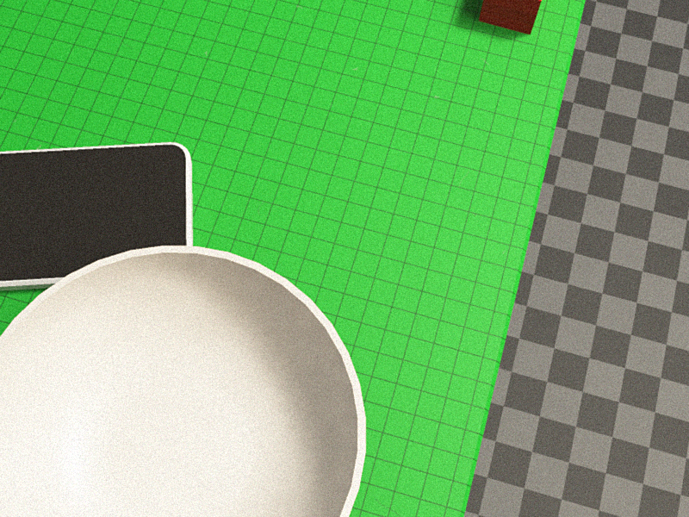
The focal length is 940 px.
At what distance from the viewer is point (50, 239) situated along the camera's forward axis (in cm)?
43.4

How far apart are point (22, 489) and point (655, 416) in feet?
2.970

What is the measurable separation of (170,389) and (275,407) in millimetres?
47

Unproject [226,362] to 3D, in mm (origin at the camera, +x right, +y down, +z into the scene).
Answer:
(-52, 46, 415)

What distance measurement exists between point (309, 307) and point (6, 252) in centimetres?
15.2

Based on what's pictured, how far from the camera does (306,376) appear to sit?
0.399m

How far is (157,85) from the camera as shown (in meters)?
0.476

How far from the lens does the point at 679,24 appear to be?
134.1 cm

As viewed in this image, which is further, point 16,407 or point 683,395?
point 683,395

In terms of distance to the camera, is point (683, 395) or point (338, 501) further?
point (683, 395)

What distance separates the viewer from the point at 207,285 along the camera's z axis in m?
0.404

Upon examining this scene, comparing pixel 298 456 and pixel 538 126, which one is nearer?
pixel 298 456

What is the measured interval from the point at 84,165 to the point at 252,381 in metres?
0.134

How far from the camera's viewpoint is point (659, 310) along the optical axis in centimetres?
117.5

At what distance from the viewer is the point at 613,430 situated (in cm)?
111.7

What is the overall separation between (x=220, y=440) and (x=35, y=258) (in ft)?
0.398

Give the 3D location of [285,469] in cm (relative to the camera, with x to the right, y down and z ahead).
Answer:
(-2.5, 8.9, 39.7)

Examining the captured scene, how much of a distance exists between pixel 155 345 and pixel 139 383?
0.69 inches

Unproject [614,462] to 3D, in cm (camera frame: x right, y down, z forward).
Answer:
(31.8, 24.0, 110.2)

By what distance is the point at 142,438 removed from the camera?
0.404 metres

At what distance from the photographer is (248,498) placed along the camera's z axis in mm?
395

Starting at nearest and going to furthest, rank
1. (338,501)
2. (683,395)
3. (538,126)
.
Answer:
1. (338,501)
2. (538,126)
3. (683,395)

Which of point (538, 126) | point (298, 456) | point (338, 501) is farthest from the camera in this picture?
point (538, 126)
